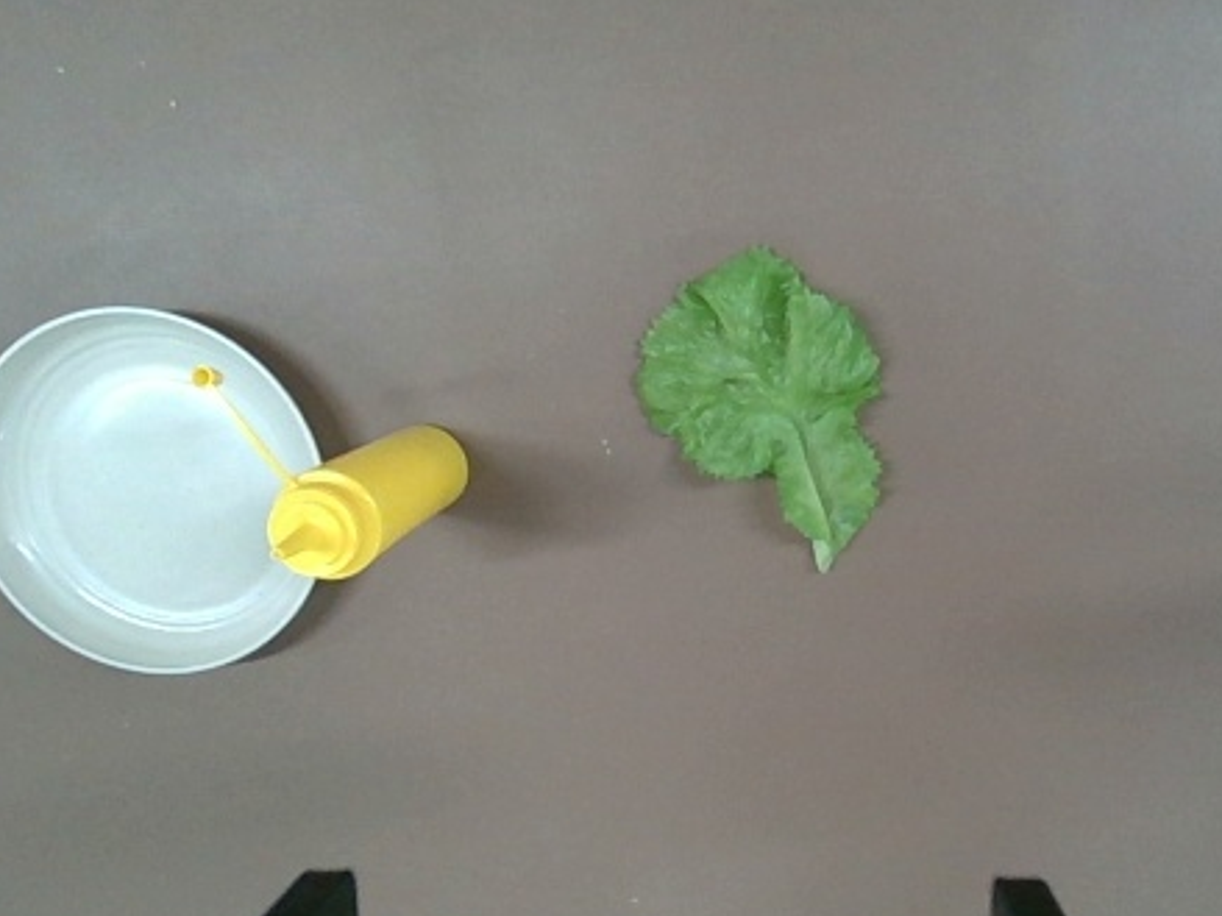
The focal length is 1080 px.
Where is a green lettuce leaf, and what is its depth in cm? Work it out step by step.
Pixel: (758, 374)
Edge pixels: (672, 305), (877, 476)
Apparent span = √((877 - 672)² + (476 - 305)²) = 267 px
Real span ≈ 14.0 cm
Depth = focal length · real span / apparent span = 1080 · 14.0 / 267 = 56.6 cm
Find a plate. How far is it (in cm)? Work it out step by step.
Pixel: (115, 491)
Edge pixels: (124, 668), (148, 309)
Apparent span = √((148 - 124)² + (668 - 309)²) = 360 px
Real span ≈ 20.0 cm
Depth = focal length · real span / apparent span = 1080 · 20.0 / 360 = 60.0 cm
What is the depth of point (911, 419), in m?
0.578
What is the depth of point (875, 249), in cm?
56.0
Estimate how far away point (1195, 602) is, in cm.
59.6
